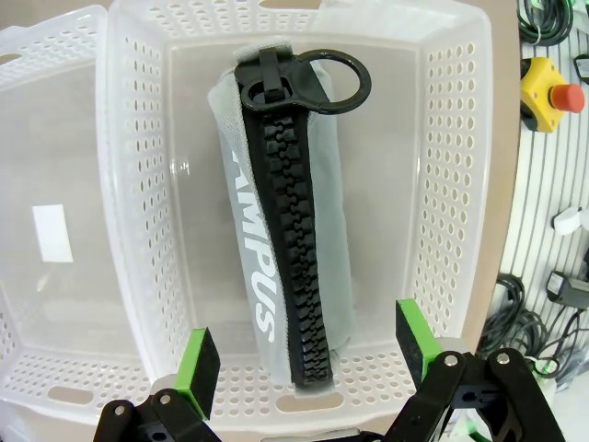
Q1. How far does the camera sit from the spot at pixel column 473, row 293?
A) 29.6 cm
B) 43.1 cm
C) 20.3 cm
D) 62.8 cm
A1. A)

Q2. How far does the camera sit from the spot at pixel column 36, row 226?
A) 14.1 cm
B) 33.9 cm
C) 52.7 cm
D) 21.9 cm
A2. D)

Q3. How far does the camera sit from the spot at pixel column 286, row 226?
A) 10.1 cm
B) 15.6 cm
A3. B)

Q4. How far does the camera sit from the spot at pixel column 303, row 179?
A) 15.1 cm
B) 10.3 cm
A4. A)

